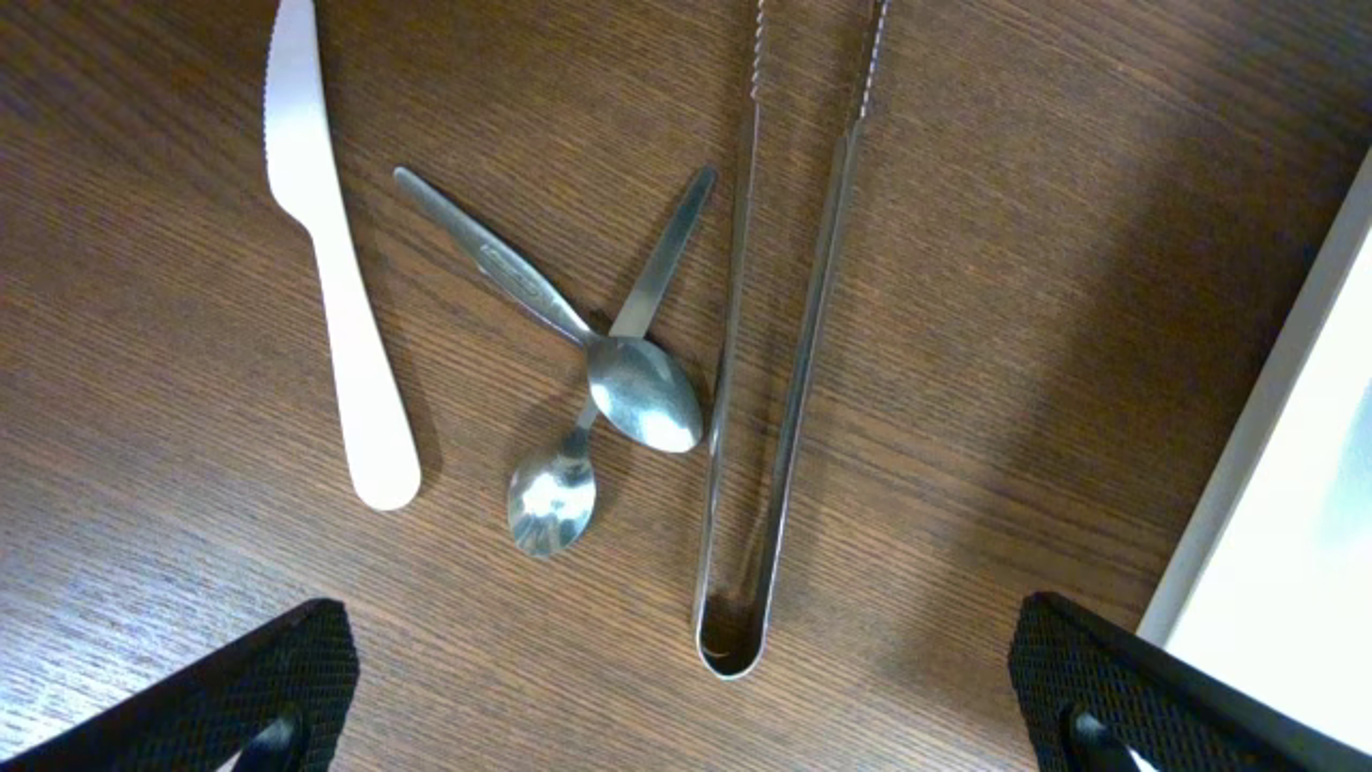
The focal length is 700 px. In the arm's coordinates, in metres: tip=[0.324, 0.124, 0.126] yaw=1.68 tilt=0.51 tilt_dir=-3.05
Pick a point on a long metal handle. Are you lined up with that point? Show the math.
Long metal handle: pixel (502, 264)
Where the gripper would land: (679, 512)
Offset right in the picture ≈ -0.060 m
Offset up in the picture ≈ 0.080 m
Picture right, in the arm's axes = (cos(yaw), sin(yaw)) = (cos(1.68), sin(1.68)) = (-0.109, 0.994)
Picture up, in the arm's axes = (-sin(yaw), cos(yaw)) = (-0.994, -0.109)
Move = offset right × picture right + offset up × picture up = -0.060 × (-0.109, 0.994) + 0.080 × (-0.994, -0.109) = (-0.073, -0.068) m
New position = tip + move = (0.324, 0.124) + (-0.073, -0.068) = (0.251, 0.056) m
Length of the move = √((-0.073)² + (-0.068)²) = 0.100 m
Lined up (within 0.02 m)? 0.100 ≥ 0.02, so no
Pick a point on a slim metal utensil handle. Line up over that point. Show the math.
Slim metal utensil handle: pixel (732, 663)
Where the gripper would land: (679, 512)
Offset right in the picture ≈ 0.018 m
Offset up in the picture ≈ -0.050 m
Picture right, in the arm's axes = (cos(yaw), sin(yaw)) = (cos(1.68), sin(1.68)) = (-0.109, 0.994)
Picture up, in the arm's axes = (-sin(yaw), cos(yaw)) = (-0.994, -0.109)
Move = offset right × picture right + offset up × picture up = 0.018 × (-0.109, 0.994) + (-0.050) × (-0.994, -0.109) = (0.048, 0.023) m
New position = tip + move = (0.324, 0.124) + (0.048, 0.023) = (0.372, 0.147) m
Length of the move = √(0.048² + 0.023²) = 0.053 m
Lined up before moving (within 0.02 m)? 0.053 ≥ 0.02, so no
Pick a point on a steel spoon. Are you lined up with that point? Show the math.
Steel spoon: pixel (639, 384)
Where the gripper would land: (679, 512)
Offset right in the picture ≈ -0.013 m
Offset up in the picture ≈ 0.041 m
Picture right, in the arm's axes = (cos(yaw), sin(yaw)) = (cos(1.68), sin(1.68)) = (-0.109, 0.994)
Picture up, in the arm's axes = (-sin(yaw), cos(yaw)) = (-0.994, -0.109)
Move = offset right × picture right + offset up × picture up = -0.013 × (-0.109, 0.994) + 0.041 × (-0.994, -0.109) = (-0.039, -0.017) m
New position = tip + move = (0.324, 0.124) + (-0.039, -0.017) = (0.285, 0.107) m
Length of the move = √((-0.039)² + (-0.017)²) = 0.043 m
Lined up (within 0.02 m)? 0.043 ≥ 0.02, so no
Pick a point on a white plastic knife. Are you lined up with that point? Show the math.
White plastic knife: pixel (303, 174)
Where the gripper would land: (679, 512)
Offset right in the picture ≈ -0.125 m
Offset up in the picture ≈ 0.108 m
Picture right, in the arm's axes = (cos(yaw), sin(yaw)) = (cos(1.68), sin(1.68)) = (-0.109, 0.994)
Picture up, in the arm's axes = (-sin(yaw), cos(yaw)) = (-0.994, -0.109)
Move = offset right × picture right + offset up × picture up = -0.125 × (-0.109, 0.994) + 0.108 × (-0.994, -0.109) = (-0.094, -0.136) m
New position = tip + move = (0.324, 0.124) + (-0.094, -0.136) = (0.230, -0.012) m
Length of the move = √((-0.094)² + (-0.136)²) = 0.165 m
Lined up (within 0.02 m)? 0.165 ≥ 0.02, so no
